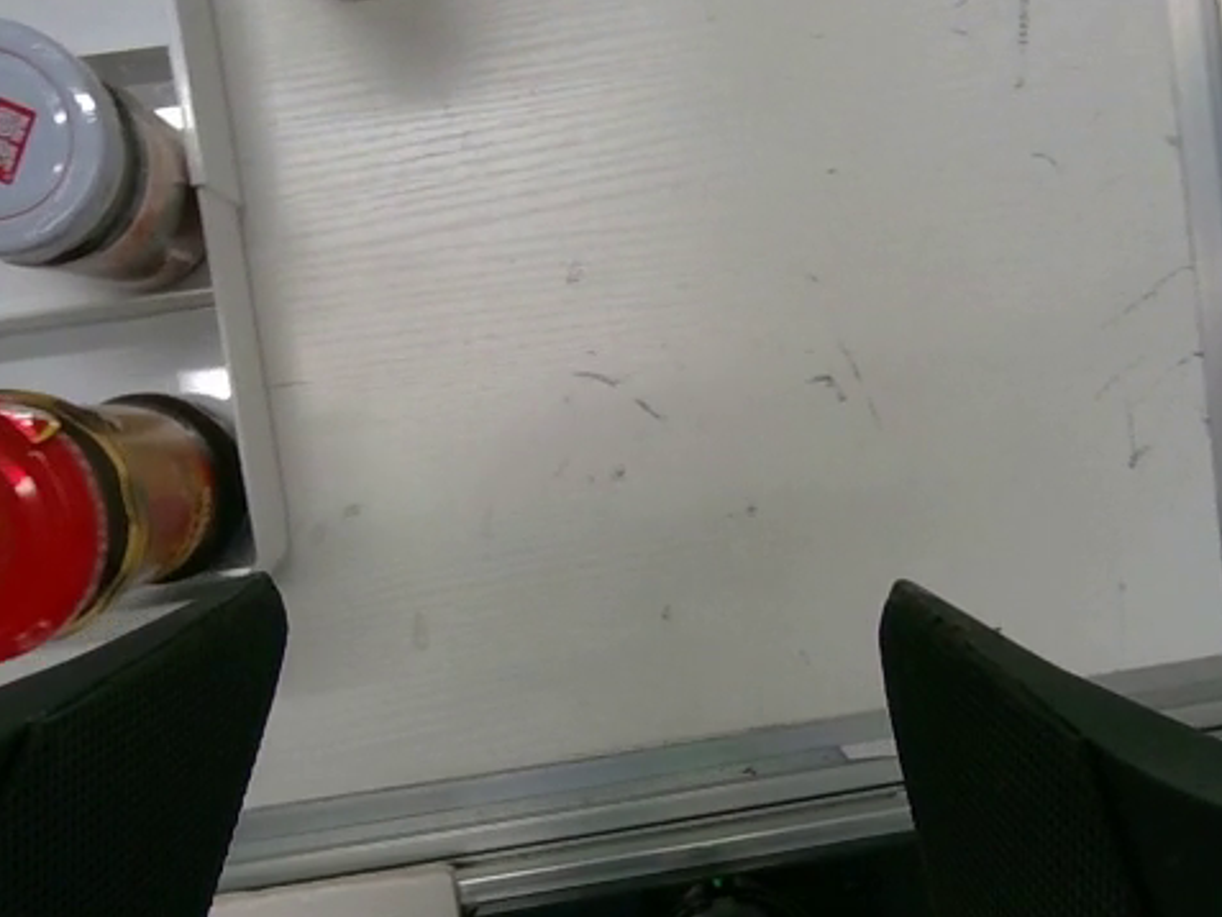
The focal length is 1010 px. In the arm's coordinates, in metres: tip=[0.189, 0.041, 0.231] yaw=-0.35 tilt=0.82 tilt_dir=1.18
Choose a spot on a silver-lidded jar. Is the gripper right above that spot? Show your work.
Silver-lidded jar: pixel (24, 162)
Spot straight below the gripper: (582, 493)
Error right in the image ≈ -0.146 m
Error up in the image ≈ 0.095 m
Image right, in the arm's axes = (cos(yaw), sin(yaw)) = (cos(-0.35), sin(-0.35)) = (0.939, -0.343)
Image up, in the arm's axes = (-sin(yaw), cos(yaw)) = (0.343, 0.939)
Move = error right × image right + error up × image up = -0.146 × (0.939, -0.343) + 0.095 × (0.343, 0.939) = (-0.105, 0.139) m
New position = tip + move = (0.189, 0.041) + (-0.105, 0.139) = (0.084, 0.180) m
Distance to move = √((-0.105)² + 0.139²) = 0.174 m
Lined up (within 0.02 m)? 0.174 ≥ 0.02, so no
